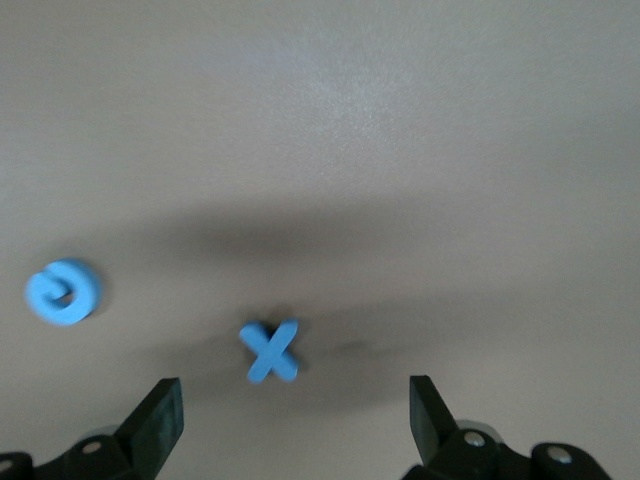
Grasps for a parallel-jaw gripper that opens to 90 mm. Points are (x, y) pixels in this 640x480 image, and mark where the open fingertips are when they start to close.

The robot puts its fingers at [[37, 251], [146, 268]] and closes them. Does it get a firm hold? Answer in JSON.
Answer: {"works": false, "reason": "slips"}

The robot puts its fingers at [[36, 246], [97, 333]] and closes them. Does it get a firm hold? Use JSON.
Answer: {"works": true}

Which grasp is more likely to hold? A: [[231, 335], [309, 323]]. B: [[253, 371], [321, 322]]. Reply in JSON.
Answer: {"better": "A", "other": "slips"}

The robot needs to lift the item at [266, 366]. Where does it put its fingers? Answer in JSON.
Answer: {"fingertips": [[222, 292], [312, 401]]}

